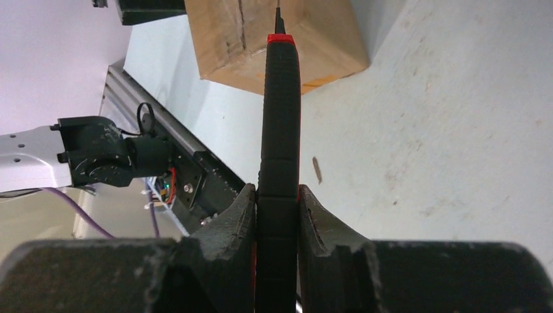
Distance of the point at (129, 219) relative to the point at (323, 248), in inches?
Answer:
23.5 inches
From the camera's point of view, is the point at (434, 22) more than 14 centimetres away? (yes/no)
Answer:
yes
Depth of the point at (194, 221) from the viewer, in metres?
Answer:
0.423 metres
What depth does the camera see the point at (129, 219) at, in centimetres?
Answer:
56.6 centimetres
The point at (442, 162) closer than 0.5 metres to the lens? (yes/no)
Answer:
yes
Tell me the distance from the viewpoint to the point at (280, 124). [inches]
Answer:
4.6 inches
